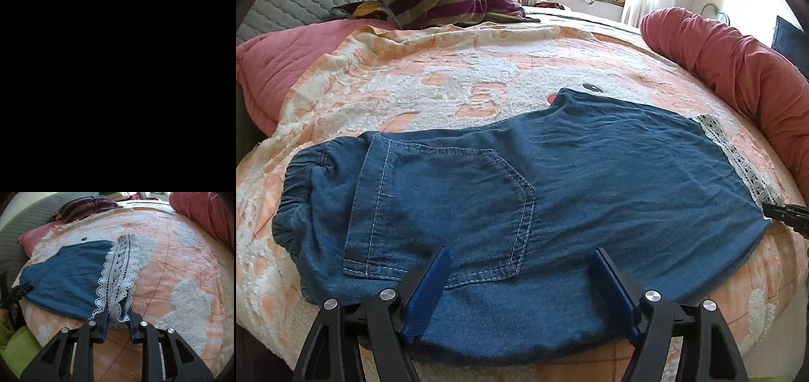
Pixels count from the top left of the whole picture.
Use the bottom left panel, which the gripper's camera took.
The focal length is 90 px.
The camera sees the pants at pixel (x=66, y=279) at a depth of 17.4 cm.
Seen from the camera, the spot at pixel (x=51, y=316) lies at a depth of 13.6 cm.
Measured from the camera, the farther of the spot at pixel (x=107, y=291) and the spot at pixel (x=76, y=337) is the spot at pixel (x=107, y=291).
In camera coordinates, the spot at pixel (x=172, y=252) has a depth of 16.7 cm.
In this image, the spot at pixel (x=55, y=321) is behind the spot at pixel (x=159, y=331) by roughly 6.1 cm.
From the pants at pixel (x=66, y=279) to the spot at pixel (x=159, y=331) it is 19.1 cm.
The spot at pixel (x=76, y=337) lies at a distance from the spot at pixel (x=172, y=252) of about 22.6 cm.
